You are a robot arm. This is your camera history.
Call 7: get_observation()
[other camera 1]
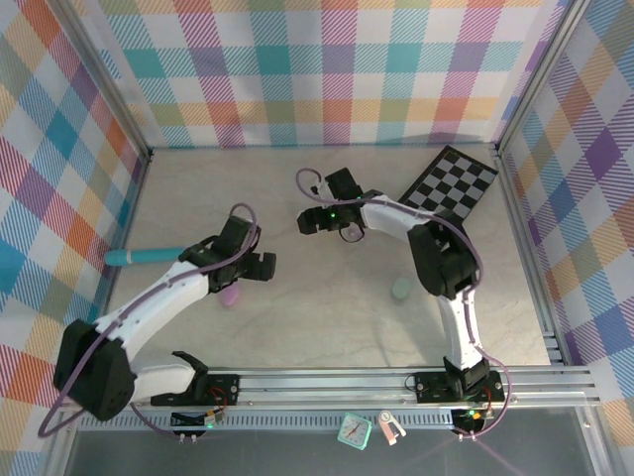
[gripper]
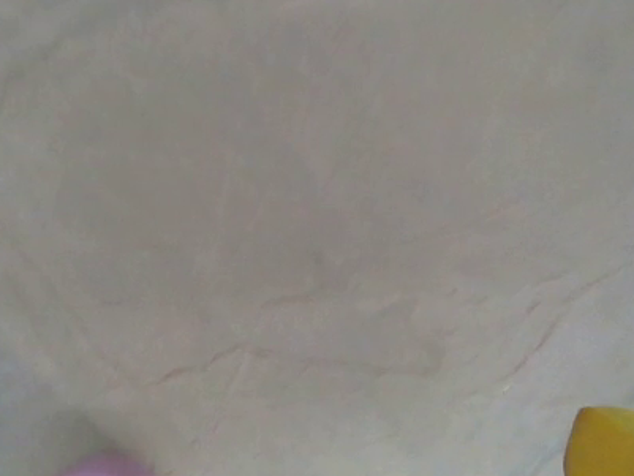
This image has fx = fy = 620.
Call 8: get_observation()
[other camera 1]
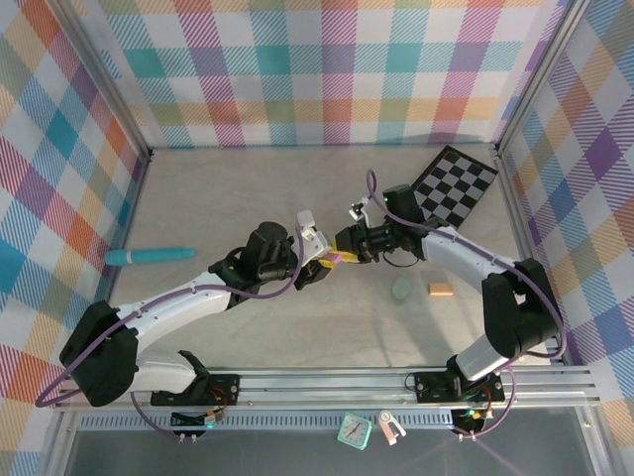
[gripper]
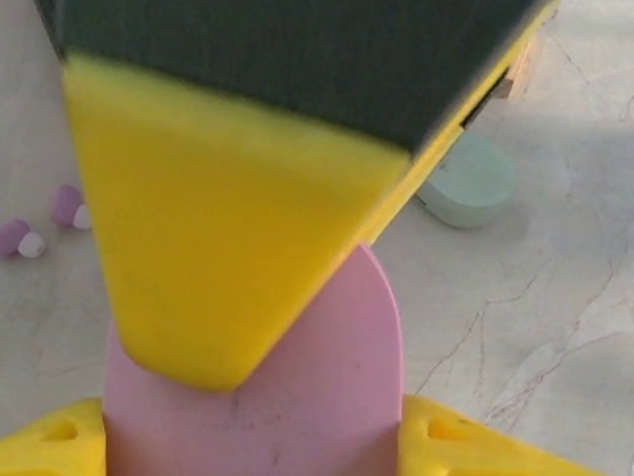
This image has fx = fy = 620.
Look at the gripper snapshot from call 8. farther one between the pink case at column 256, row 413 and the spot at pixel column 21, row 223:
the spot at pixel column 21, row 223
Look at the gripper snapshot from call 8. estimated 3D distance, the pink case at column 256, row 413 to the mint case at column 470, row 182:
24 cm
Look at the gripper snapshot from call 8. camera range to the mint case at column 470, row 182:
30 cm
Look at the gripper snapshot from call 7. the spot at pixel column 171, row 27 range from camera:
20 cm
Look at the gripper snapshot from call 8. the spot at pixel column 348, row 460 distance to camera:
8 cm
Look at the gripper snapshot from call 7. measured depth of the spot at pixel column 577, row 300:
20 cm
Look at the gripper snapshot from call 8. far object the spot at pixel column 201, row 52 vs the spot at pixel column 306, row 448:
the spot at pixel column 306, row 448
